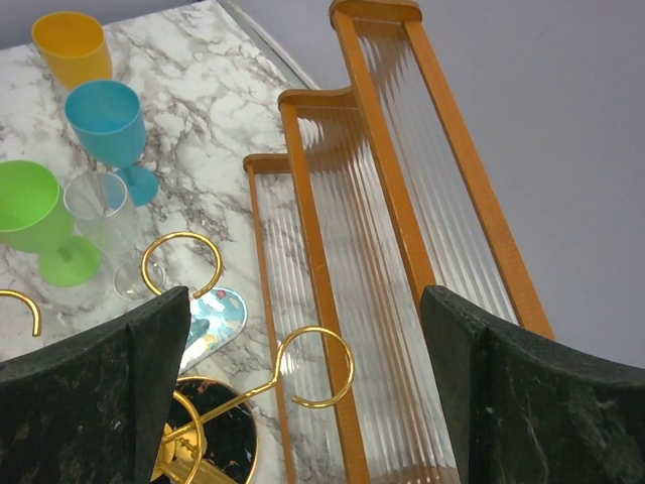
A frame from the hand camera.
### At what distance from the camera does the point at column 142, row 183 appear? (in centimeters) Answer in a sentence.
The camera is separated from the point at column 142, row 183 by 60.5 cm.

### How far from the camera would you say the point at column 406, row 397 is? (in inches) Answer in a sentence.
The point at column 406, row 397 sits 21.6 in from the camera.

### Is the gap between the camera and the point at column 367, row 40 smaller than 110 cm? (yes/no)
Yes

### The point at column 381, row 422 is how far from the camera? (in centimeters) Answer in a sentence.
The point at column 381, row 422 has a depth from the camera of 52.8 cm.

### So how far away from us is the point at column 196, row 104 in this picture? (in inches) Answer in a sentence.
The camera is separated from the point at column 196, row 104 by 27.7 in.

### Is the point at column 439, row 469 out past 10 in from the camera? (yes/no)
Yes

